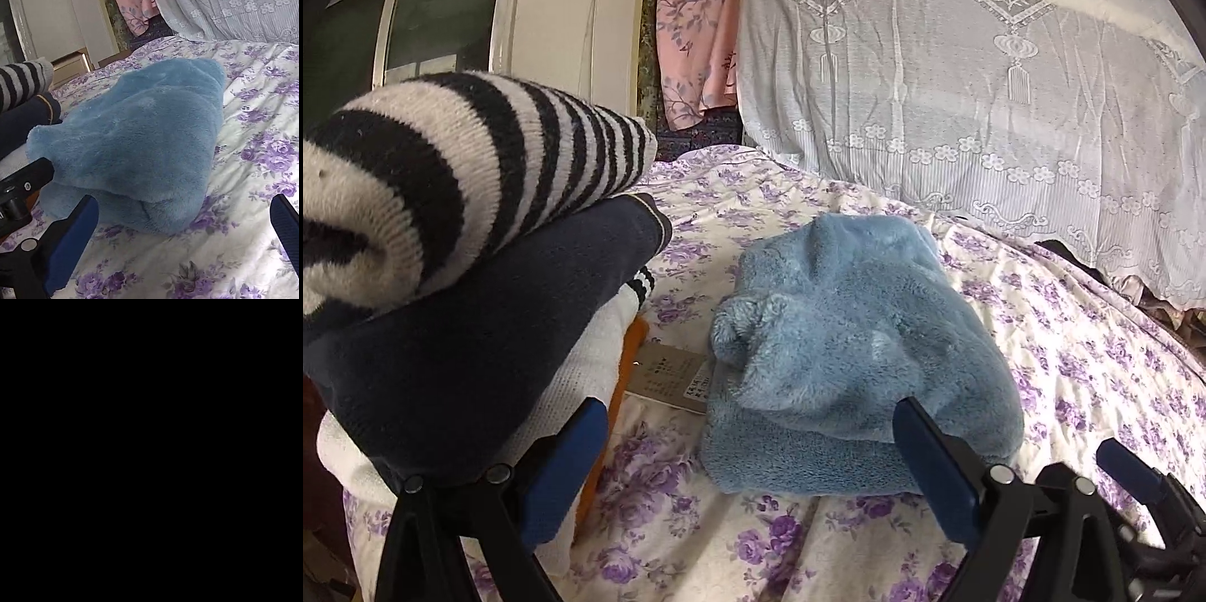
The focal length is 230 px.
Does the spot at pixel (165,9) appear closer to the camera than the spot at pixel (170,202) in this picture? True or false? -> false
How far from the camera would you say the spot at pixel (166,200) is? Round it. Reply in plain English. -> 6 inches from the camera.
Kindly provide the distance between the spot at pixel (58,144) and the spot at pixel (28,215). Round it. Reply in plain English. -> roughly 4 inches
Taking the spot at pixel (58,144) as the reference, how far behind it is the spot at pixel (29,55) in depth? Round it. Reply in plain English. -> Around 48 inches deeper.
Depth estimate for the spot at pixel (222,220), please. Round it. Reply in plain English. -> About 7 inches from the camera.
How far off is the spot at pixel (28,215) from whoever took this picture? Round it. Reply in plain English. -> Somewhere near 4 inches.
